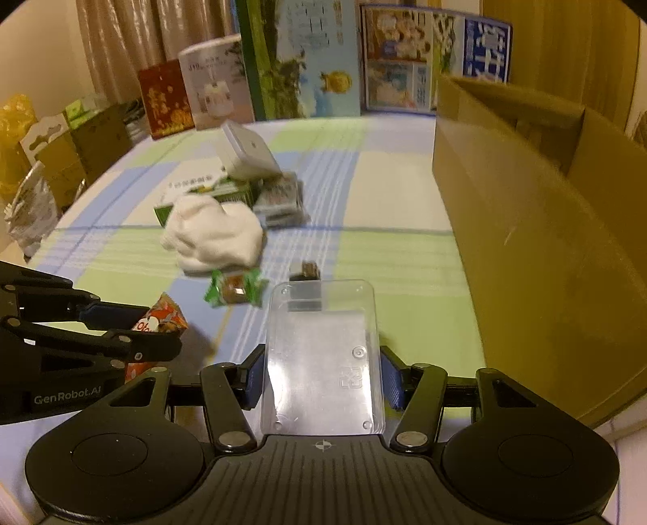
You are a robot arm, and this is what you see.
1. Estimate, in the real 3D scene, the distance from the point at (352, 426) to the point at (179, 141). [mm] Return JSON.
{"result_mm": 598}
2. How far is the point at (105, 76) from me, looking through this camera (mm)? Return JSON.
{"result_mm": 1147}
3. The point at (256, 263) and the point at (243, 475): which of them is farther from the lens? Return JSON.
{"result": "point at (256, 263)"}
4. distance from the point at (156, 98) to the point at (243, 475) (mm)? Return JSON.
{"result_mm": 678}
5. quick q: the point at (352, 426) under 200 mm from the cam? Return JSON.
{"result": true}
